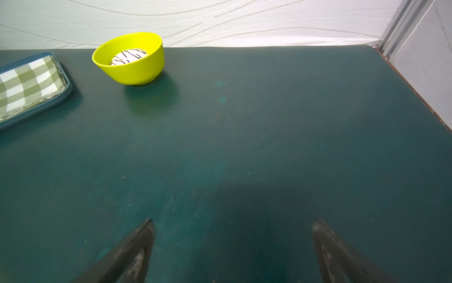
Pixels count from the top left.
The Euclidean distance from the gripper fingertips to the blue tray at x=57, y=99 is 0.367 m.
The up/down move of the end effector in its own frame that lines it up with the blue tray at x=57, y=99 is 0.022 m up.
